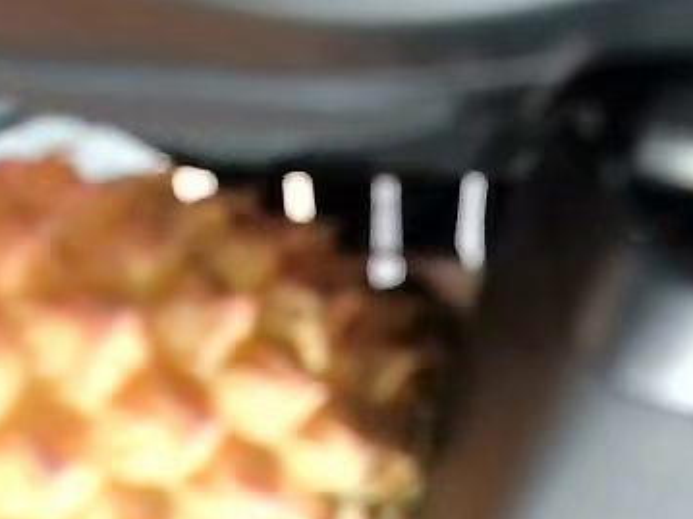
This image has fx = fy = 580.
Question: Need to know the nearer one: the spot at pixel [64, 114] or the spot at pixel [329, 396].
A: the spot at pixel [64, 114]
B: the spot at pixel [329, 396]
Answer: A: the spot at pixel [64, 114]

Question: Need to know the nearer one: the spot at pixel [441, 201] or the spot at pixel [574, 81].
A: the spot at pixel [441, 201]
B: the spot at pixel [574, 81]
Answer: B: the spot at pixel [574, 81]

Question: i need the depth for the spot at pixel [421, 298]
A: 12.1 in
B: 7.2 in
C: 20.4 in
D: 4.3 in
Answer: D: 4.3 in

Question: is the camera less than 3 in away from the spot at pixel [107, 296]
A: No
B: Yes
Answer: A: No

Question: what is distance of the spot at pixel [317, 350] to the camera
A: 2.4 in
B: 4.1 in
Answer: B: 4.1 in

